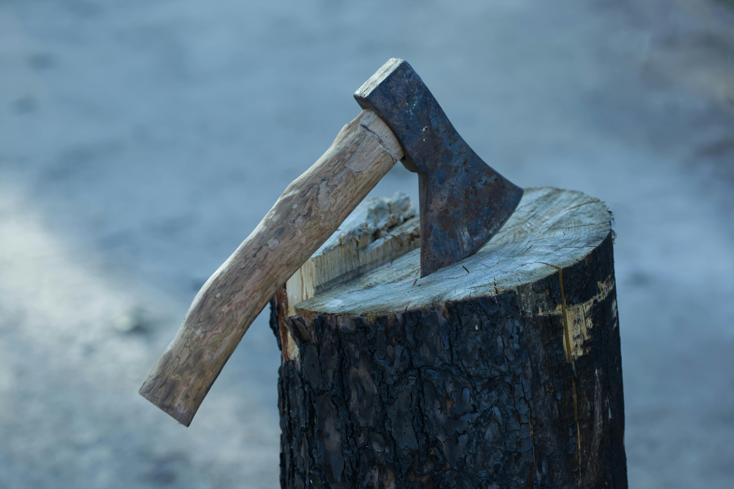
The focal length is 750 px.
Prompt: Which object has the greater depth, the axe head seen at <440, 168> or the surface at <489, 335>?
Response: the axe head seen at <440, 168>

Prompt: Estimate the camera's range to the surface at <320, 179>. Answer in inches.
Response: 22.0 in

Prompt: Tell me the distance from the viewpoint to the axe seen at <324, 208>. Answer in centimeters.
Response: 55.4 cm

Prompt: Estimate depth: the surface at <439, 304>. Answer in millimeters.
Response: 519 mm

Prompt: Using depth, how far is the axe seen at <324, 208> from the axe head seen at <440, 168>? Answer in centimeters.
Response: 10.5 cm

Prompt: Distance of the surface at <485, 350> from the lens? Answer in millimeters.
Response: 521 mm

